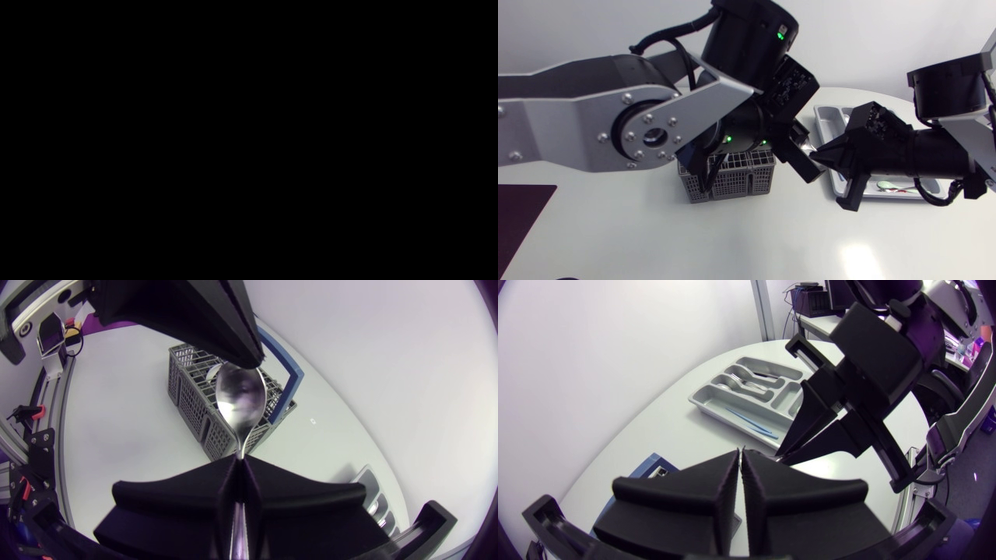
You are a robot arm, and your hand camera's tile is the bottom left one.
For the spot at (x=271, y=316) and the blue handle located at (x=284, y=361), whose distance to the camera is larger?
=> the spot at (x=271, y=316)
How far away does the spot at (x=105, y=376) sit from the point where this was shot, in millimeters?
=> 345 mm
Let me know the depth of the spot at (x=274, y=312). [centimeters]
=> 81.9 cm
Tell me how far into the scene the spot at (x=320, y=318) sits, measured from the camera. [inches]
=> 24.8 in
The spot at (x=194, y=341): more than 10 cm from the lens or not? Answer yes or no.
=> no
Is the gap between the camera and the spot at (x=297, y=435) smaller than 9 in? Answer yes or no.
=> no
